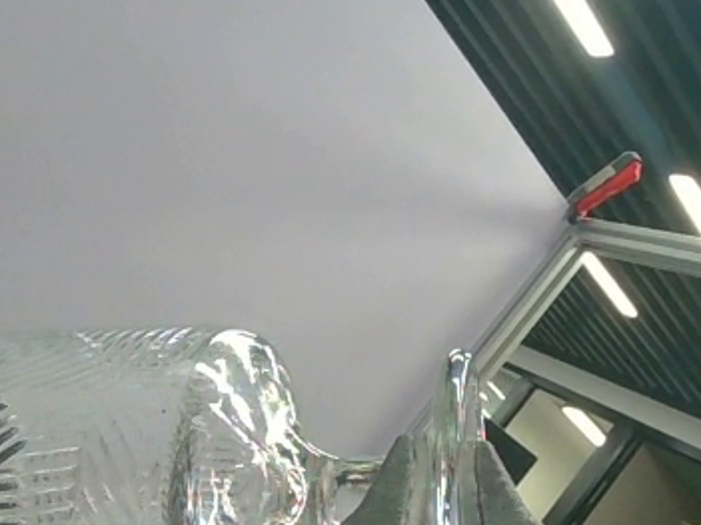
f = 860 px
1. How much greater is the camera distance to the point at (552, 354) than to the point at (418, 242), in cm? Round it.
~499cm
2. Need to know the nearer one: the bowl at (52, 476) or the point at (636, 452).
The bowl at (52, 476)
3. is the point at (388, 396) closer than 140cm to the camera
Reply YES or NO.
YES
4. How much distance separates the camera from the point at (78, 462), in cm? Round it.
~15cm
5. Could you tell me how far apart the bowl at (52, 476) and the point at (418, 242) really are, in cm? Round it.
~84cm
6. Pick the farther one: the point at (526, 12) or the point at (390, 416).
The point at (526, 12)
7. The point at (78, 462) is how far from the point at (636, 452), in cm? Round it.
~579cm
